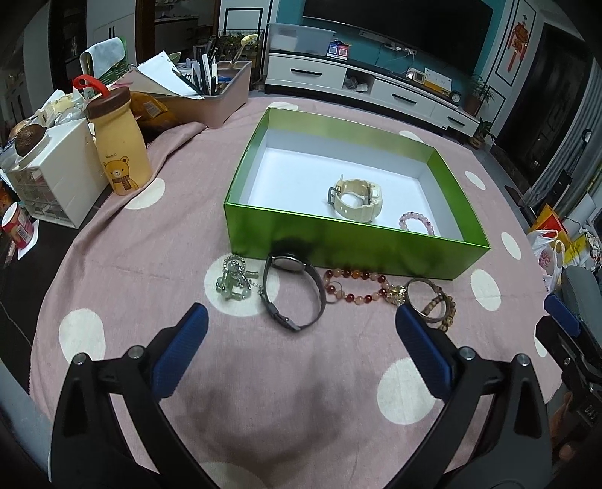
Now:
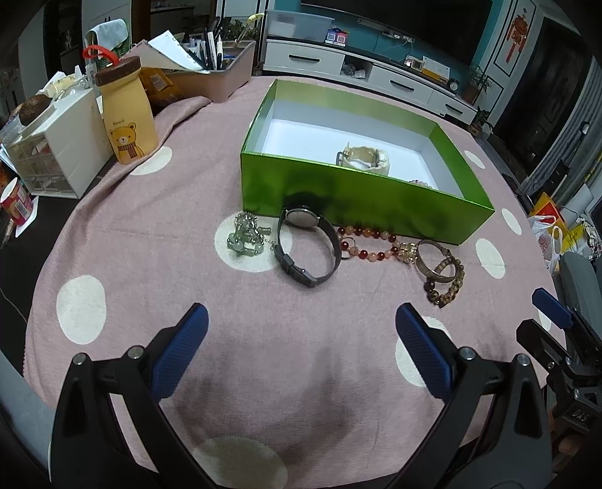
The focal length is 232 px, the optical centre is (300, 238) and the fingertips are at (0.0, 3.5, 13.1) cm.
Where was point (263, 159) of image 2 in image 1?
[248, 210]
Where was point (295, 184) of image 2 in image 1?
[283, 229]
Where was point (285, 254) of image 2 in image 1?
[270, 303]
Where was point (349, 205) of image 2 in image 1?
[338, 247]
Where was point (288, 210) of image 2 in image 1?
[275, 257]
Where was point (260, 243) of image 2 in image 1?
[247, 288]
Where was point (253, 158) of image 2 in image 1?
[238, 209]
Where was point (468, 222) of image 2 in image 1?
[463, 258]
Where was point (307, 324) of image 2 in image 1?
[291, 367]
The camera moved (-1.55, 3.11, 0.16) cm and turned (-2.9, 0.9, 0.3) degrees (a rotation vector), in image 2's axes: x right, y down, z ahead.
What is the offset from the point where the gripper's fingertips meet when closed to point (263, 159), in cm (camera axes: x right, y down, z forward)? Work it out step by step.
Same point in image 1: (248, 210)
Lens distortion: too large to triangulate
Depth ≈ 17.0 cm
Right of the camera ≈ -2.9 cm
Down from the camera ≈ -6.1 cm
From the fingertips = (right, down, depth) − fingertips = (-2.9, -6.1, 17.0) − (0.0, 3.5, 13.1) = (-2.9, -9.6, 3.9) cm
Between the fingers? no
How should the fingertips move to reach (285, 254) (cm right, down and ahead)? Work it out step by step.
Same point in image 1: (270, 303)
Lens distortion: small
With the camera's turn undone = (270, 303) rotated by (2.9, -0.9, -0.3) degrees = (267, 291)
Disparity in y = 291 − 254 = 37 px
Pixels from centre = 291 − 238 = 53 px
Depth = (focal length × move down − pixels from centre × move ahead) ÷ disparity = (232 × 3.11 − 53 × 0.16) ÷ 37 = (721.52 − 8.48) ÷ 37 = 713.04 ÷ 37 = 19.3 cm
Right of the camera = (x − centre x) × depth ÷ focal length = (285 − 300) × 19.3 ÷ 232 = -1.2 cm
Down from the camera = (y − centre y) × depth ÷ focal length = (254 − 238) × 19.3 ÷ 232 = 1.3 cm
From the fingertips = (right, down, depth) − fingertips = (-1.2, 1.3, 19.3) − (0.0, 3.5, 13.1) = (-1.2, -2.2, 6.2) cm
Between the fingers? no
